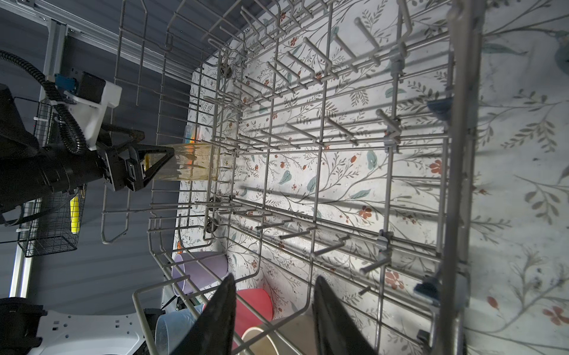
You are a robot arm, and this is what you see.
Prompt: Depth of the point at x=401, y=238 from the viewer? [inches] Answer in JSON.
Response: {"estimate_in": 8.8}

Prompt: Does the point at x=174, y=171 or the point at x=469, y=42 sit farther from the camera? Answer in JSON.
Response: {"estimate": "point at x=174, y=171"}

Prompt: Is the distance from the camera to the point at x=184, y=234 smaller than the distance from the camera to the point at x=484, y=246? Answer in JSON.
Response: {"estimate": false}

